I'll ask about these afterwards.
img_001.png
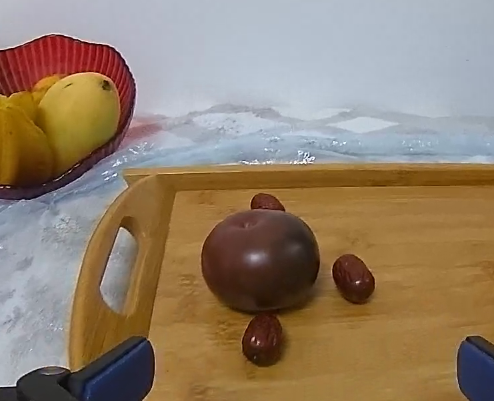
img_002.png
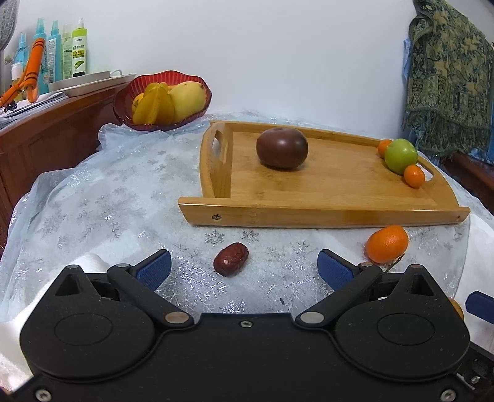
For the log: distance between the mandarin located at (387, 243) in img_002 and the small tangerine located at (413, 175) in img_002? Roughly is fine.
The 3D distance between the mandarin located at (387, 243) in img_002 and the small tangerine located at (413, 175) in img_002 comes to 18 cm.
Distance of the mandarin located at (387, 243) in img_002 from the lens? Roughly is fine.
The distance from the camera to the mandarin located at (387, 243) in img_002 is 16 cm.
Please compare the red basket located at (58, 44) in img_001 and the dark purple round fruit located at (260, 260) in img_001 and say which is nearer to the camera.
Of the dark purple round fruit located at (260, 260) in img_001 and the red basket located at (58, 44) in img_001, the one nearer the lens is the dark purple round fruit.
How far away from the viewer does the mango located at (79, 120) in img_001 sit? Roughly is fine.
The mango located at (79, 120) in img_001 is at a depth of 42 cm.
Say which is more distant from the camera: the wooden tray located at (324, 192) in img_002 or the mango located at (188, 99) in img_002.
Measured from the camera, the farther of the wooden tray located at (324, 192) in img_002 and the mango located at (188, 99) in img_002 is the mango.
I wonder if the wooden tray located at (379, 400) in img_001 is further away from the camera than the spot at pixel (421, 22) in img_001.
Nope
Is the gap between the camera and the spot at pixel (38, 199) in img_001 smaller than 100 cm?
Yep
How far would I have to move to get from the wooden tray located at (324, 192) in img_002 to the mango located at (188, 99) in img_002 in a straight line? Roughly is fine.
Measured point to point, the wooden tray located at (324, 192) in img_002 and the mango located at (188, 99) in img_002 are 31 cm apart.
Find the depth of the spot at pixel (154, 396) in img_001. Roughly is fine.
The camera is separated from the spot at pixel (154, 396) in img_001 by 23 cm.
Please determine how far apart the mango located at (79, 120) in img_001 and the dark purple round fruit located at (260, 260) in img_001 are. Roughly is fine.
The distance of the mango located at (79, 120) in img_001 from the dark purple round fruit located at (260, 260) in img_001 is about 25 cm.
